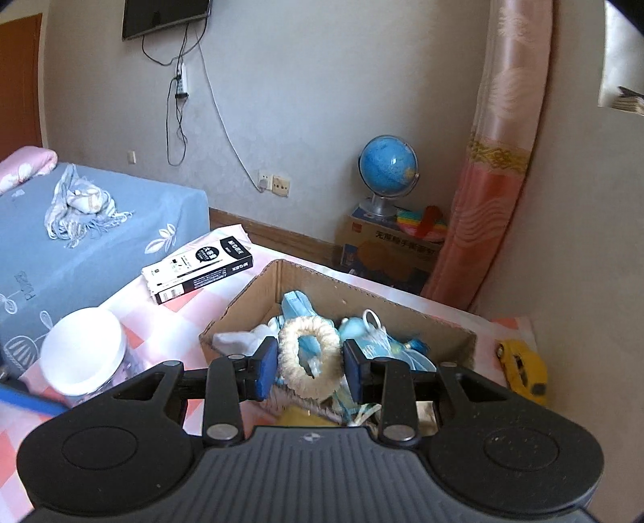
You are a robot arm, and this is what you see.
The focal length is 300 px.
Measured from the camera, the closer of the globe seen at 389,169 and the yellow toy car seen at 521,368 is the yellow toy car.
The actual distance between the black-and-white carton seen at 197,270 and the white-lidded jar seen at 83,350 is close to 20.3 cm.
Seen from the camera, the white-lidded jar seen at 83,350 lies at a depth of 20.5 cm.
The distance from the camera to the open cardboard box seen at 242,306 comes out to 28.4 cm.
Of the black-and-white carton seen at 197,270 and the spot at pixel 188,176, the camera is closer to the black-and-white carton seen at 197,270.
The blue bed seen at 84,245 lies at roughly 57.9 cm from the camera.
